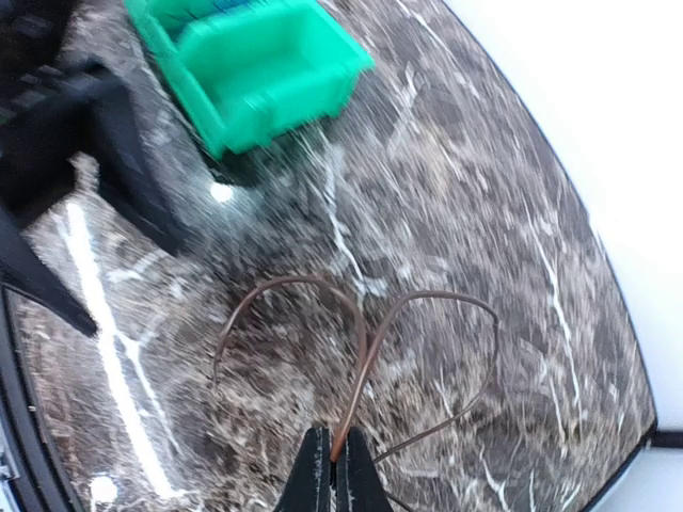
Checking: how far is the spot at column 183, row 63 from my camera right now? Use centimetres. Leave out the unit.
31.8
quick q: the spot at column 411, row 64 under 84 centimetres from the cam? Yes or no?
Yes
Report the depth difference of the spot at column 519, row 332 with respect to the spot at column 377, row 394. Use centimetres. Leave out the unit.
5.0
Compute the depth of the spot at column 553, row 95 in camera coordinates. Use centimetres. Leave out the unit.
45.8
